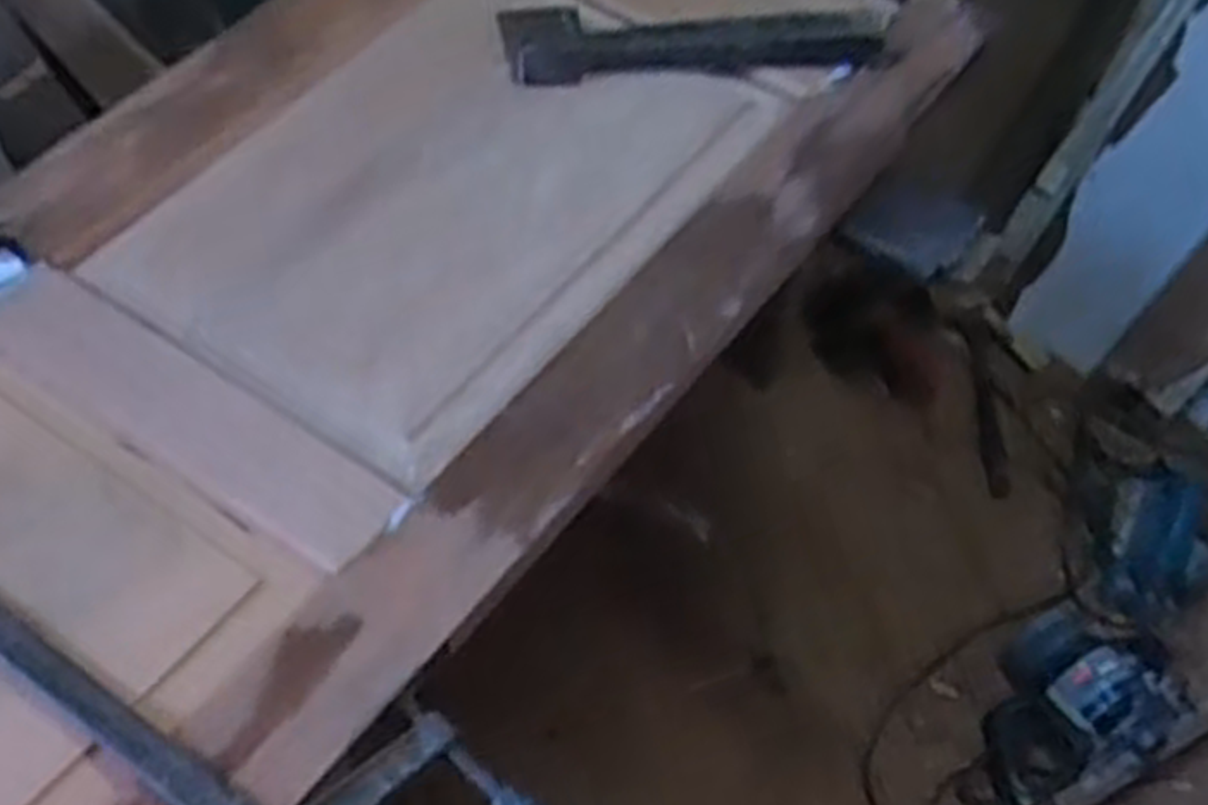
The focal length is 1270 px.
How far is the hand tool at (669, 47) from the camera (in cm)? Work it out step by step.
Opposite edges: (503, 45), (885, 45)
Actual size parallel to the image plane: about 35.0 cm
Size in the image = 885 - 503 = 382 px
Distance from the camera = focal length * actual size / size in the image = 1270 * 35.0 / 382 = 116.4 cm
